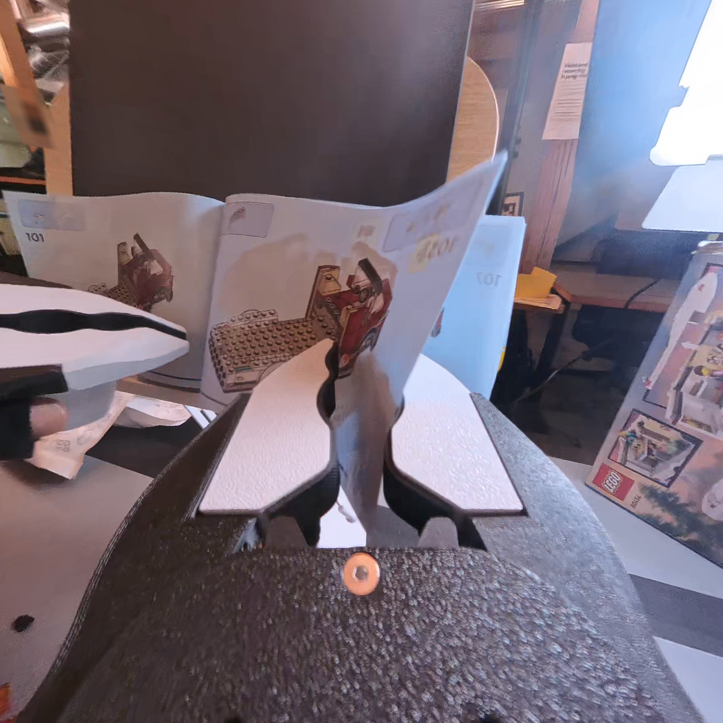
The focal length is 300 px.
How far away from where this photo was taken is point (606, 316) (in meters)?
1.637

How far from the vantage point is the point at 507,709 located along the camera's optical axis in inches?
1.47

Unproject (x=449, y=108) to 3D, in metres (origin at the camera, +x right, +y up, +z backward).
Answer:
(0.049, 0.141, -0.169)

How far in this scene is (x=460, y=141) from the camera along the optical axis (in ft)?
0.560

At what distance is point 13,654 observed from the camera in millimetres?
208

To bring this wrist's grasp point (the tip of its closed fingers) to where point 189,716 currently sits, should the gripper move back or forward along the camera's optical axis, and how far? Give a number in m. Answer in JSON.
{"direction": "back", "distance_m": 0.108}

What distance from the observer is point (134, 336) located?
0.507 feet

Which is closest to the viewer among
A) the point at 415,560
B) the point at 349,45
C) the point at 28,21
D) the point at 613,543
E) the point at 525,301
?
the point at 415,560

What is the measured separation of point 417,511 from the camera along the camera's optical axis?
70mm

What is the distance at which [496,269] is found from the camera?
0.165m

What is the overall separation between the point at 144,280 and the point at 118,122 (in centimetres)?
11.5

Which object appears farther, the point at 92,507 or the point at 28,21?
the point at 28,21

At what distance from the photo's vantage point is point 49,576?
9.94 inches

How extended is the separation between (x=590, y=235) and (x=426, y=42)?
243.1cm

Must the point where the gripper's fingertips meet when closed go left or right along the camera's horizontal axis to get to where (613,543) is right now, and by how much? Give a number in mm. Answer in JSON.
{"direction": "right", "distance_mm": 244}

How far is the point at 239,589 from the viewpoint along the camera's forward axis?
0.156 ft

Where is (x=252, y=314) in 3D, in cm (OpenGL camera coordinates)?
(-6.7, 2.9, -18.6)

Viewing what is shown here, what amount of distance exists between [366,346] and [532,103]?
8.678 feet

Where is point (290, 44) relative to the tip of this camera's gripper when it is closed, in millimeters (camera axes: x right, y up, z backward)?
(-43, 183, -39)

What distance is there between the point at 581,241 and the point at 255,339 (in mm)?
2541

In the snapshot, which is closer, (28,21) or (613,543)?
(613,543)

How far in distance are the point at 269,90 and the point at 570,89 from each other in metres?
2.385

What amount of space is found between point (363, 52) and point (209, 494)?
236 mm

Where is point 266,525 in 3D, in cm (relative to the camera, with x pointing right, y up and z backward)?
(-2.0, -3.4, -6.3)

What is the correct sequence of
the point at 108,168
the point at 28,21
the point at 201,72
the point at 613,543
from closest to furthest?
the point at 201,72
the point at 108,168
the point at 613,543
the point at 28,21

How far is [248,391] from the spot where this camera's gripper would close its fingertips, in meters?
0.087

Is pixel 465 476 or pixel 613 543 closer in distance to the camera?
pixel 465 476
